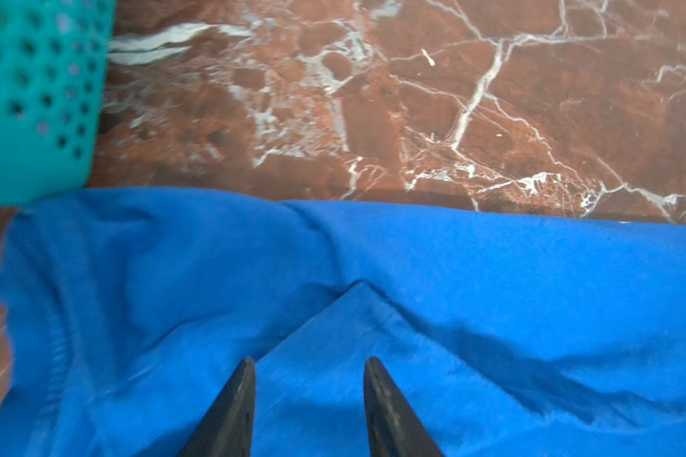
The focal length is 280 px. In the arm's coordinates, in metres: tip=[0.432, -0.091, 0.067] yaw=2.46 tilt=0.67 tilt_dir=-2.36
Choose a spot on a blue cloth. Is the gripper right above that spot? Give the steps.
Blue cloth: pixel (534, 327)
Going straight down, the gripper lands at: (300, 349)
Gap right in the picture ≈ 0.128 m
Gap up in the picture ≈ 0.005 m
Picture right, in the arm's axes = (cos(yaw), sin(yaw)) = (cos(2.46), sin(2.46)) = (-0.777, 0.630)
Picture up, in the arm's axes = (-sin(yaw), cos(yaw)) = (-0.630, -0.777)
Move = gap right × picture right + gap up × picture up = 0.128 × (-0.777, 0.630) + 0.005 × (-0.630, -0.777) = (-0.103, 0.077) m
Target = tip + move = (0.432, -0.091) + (-0.103, 0.077) = (0.329, -0.014) m
Length of the move = √((-0.103)² + 0.077²) = 0.129 m
Lined up (within 0.02 m)? 0.129 ≥ 0.02, so no
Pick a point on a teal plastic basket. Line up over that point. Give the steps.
Teal plastic basket: pixel (11, 31)
Going straight down, the gripper lands at: (300, 349)
Gap right in the picture ≈ -0.097 m
Gap up in the picture ≈ 0.103 m
Picture right, in the arm's axes = (cos(yaw), sin(yaw)) = (cos(2.46), sin(2.46)) = (-0.777, 0.630)
Picture up, in the arm's axes = (-sin(yaw), cos(yaw)) = (-0.630, -0.777)
Move = gap right × picture right + gap up × picture up = -0.097 × (-0.777, 0.630) + 0.103 × (-0.630, -0.777) = (0.010, -0.141) m
Target = tip + move = (0.432, -0.091) + (0.010, -0.141) = (0.442, -0.232) m
Length of the move = √(0.010² + (-0.141)²) = 0.141 m
Already lined up (within 0.02 m)? 0.141 ≥ 0.02, so no
